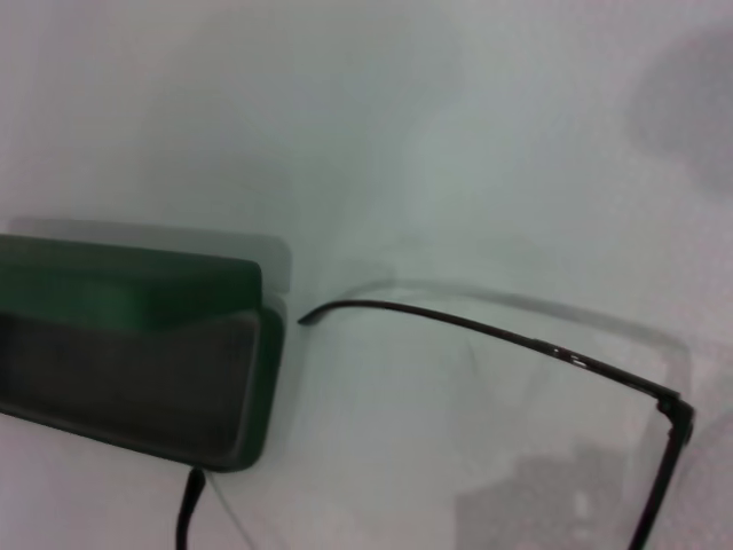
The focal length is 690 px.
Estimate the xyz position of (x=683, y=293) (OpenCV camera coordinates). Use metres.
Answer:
(0.105, 0.006, 0.238)

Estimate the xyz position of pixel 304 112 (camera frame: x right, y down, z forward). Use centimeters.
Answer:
(-3.2, -7.4, 31.4)

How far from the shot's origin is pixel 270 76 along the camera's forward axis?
1.057 ft

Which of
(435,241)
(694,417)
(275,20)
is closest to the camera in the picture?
(694,417)

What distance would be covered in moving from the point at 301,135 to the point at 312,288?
0.229 feet

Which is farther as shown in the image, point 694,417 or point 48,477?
point 48,477

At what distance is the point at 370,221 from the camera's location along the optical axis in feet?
0.953

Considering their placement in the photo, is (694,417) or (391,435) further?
(391,435)

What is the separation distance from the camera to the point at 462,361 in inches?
10.60

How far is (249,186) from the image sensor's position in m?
0.316

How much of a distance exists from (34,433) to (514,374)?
24.3 cm

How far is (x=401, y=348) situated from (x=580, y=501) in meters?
0.086

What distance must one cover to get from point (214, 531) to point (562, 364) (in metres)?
0.165

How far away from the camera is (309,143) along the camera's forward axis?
309 millimetres

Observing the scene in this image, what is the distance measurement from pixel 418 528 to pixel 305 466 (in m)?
0.054

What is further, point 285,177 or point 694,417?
point 285,177

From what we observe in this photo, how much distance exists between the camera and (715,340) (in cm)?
23.2

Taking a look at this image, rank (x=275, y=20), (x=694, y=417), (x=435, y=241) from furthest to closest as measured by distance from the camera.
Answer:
1. (x=275, y=20)
2. (x=435, y=241)
3. (x=694, y=417)

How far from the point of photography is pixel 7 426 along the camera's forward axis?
14.06 inches

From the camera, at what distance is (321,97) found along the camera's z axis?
1.023ft

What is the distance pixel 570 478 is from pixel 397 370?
7.6 cm

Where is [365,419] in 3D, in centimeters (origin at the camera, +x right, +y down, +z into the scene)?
(-0.3, 5.8, 28.3)

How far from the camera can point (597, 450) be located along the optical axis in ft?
0.796
